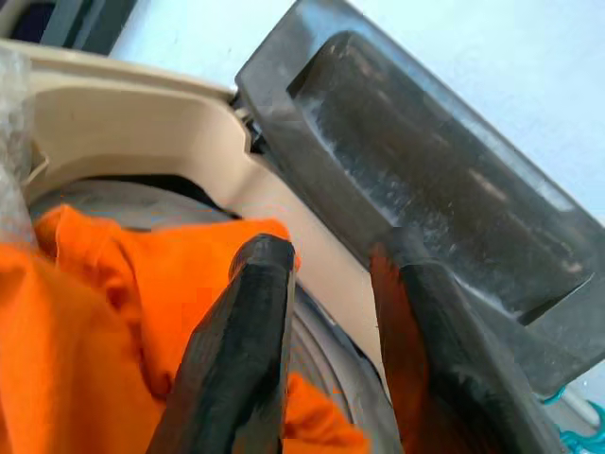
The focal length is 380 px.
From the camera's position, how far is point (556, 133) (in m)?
0.42

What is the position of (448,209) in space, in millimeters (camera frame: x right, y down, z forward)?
(129, -10, 336)

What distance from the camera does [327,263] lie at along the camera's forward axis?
370 mm

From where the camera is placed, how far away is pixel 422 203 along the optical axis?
34.4cm

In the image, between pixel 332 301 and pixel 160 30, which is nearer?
pixel 332 301

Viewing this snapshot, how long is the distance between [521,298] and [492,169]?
0.11 m

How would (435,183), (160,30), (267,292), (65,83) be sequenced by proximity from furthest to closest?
(160,30) > (435,183) > (65,83) > (267,292)

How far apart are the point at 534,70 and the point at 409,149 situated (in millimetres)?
204

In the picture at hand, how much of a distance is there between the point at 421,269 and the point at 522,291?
0.30 m

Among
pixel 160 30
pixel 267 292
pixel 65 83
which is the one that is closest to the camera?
pixel 267 292

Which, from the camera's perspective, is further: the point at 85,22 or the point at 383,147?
the point at 85,22

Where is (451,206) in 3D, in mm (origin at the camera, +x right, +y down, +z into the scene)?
(131, -12, 335)

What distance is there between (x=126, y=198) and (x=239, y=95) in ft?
0.50

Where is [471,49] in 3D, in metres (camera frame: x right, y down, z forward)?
(0.194, -0.195, 0.436)

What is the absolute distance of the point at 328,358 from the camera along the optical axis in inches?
15.56

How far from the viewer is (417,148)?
335 millimetres

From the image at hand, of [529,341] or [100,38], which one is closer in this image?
[529,341]

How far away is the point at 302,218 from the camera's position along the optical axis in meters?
0.37

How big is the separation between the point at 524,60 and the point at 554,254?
23.9 cm

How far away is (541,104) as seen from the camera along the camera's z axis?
16.47 inches

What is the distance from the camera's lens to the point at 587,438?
36.8 centimetres

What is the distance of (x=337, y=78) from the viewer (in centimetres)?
34.3

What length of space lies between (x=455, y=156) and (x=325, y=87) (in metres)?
0.13
